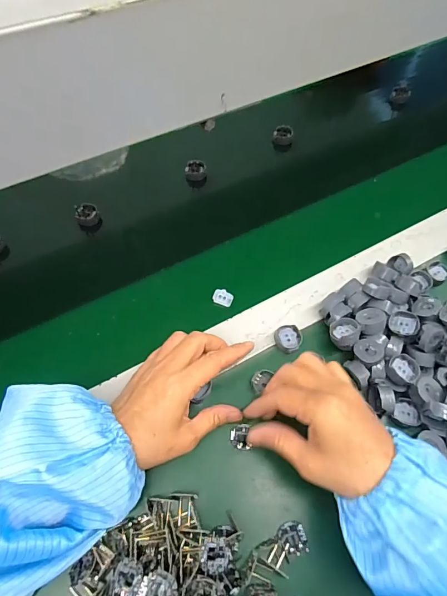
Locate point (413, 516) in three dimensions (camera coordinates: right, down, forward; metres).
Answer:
(0.121, 0.138, 0.244)

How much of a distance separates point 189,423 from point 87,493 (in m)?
0.10

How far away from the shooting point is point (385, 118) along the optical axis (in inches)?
47.76

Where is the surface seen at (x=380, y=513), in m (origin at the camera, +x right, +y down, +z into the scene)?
(0.102, 0.141, 0.252)

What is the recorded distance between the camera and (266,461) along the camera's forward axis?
354 mm

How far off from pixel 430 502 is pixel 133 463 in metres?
0.20

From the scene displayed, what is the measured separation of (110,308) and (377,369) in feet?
0.93

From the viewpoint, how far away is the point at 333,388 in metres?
0.30

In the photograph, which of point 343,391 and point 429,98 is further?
point 429,98

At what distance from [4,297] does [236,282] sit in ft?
1.79

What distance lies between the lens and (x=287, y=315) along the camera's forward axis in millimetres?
419

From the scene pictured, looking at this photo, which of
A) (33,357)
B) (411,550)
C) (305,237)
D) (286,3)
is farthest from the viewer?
(305,237)

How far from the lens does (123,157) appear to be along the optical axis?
74.2 cm

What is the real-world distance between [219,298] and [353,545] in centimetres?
25.5

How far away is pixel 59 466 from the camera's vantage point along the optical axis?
258 millimetres

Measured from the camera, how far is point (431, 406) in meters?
0.35

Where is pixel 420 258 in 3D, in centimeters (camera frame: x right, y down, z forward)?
(23.6, -4.8, 46.3)

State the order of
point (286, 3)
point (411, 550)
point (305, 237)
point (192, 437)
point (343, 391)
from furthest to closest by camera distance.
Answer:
point (305, 237) > point (192, 437) > point (343, 391) > point (411, 550) > point (286, 3)

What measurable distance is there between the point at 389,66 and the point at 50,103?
1.24m

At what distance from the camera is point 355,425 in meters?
0.28

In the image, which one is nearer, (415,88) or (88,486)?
(88,486)

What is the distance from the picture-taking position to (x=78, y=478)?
260 mm

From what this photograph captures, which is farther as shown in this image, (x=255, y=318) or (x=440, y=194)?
(x=440, y=194)
